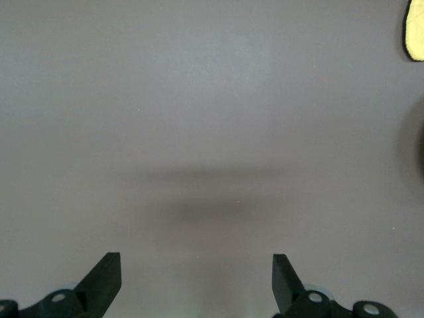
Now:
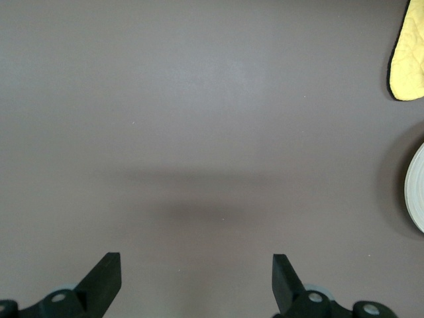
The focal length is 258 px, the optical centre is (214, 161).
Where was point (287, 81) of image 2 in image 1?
[294, 52]
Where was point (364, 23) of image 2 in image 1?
out of view
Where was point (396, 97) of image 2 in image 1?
[413, 58]
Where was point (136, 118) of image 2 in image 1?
[141, 104]
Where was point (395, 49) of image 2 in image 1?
[410, 4]
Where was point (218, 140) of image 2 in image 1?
[227, 121]
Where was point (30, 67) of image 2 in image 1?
[30, 62]
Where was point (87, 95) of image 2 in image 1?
[90, 85]
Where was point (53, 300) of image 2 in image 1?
on the gripper
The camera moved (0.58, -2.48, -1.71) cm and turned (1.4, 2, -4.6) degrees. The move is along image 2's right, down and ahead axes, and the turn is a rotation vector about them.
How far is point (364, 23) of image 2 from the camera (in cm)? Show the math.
Same point in image 1: out of view, so can't triangulate
Depth by eye ≈ 52.4 cm
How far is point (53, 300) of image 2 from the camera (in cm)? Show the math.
Same point in image 1: it moves with the camera, so can't triangulate
Depth by eye ≈ 10.1 cm
